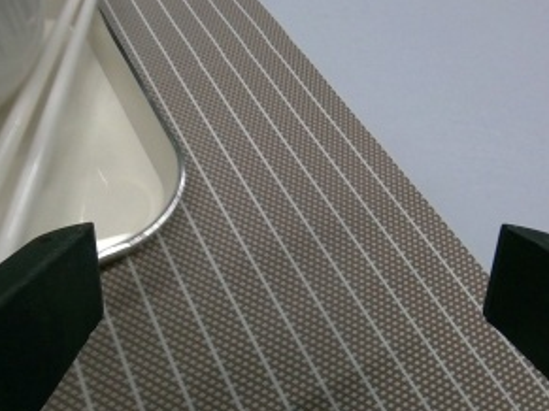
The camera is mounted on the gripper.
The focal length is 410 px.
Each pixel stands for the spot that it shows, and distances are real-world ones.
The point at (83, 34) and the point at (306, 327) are 16.6 centimeters apart.
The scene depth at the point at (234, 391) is 12.2 centimeters.
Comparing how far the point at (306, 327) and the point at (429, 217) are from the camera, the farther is the point at (429, 217).
